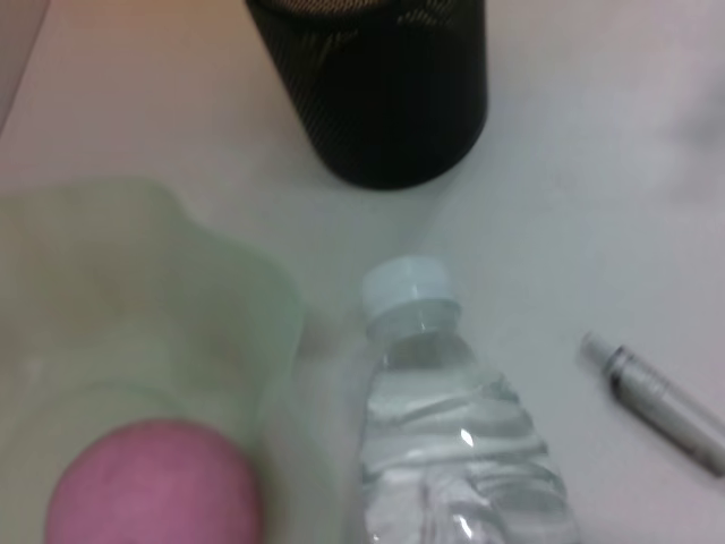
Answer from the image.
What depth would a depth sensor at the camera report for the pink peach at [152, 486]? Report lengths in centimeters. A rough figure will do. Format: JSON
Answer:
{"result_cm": 21}
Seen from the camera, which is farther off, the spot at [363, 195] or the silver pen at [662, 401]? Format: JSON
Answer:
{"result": "spot at [363, 195]"}
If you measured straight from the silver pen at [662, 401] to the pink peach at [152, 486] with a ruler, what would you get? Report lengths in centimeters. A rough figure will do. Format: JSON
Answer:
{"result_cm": 17}
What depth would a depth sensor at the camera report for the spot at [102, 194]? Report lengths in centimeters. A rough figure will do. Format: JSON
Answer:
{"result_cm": 26}
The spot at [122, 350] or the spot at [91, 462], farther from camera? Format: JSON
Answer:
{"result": "spot at [122, 350]"}
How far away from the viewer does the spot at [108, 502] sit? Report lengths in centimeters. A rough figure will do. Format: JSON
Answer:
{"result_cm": 21}
